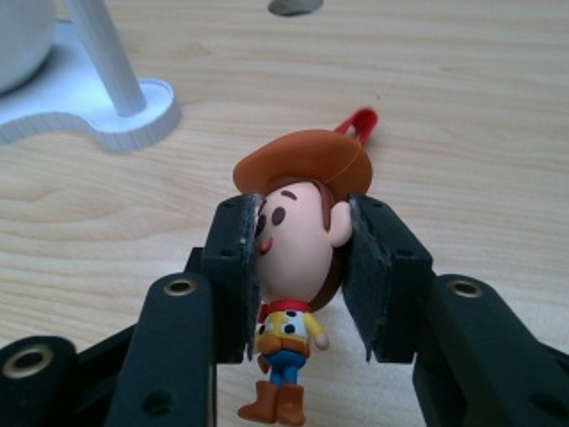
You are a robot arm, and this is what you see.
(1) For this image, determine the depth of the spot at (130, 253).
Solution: 7.5 inches
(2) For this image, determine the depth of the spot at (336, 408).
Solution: 5.5 inches
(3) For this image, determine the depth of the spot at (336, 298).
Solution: 6.6 inches
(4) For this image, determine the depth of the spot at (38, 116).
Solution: 10.1 inches
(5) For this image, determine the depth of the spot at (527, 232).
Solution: 7.1 inches
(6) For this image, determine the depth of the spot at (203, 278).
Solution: 2.9 inches
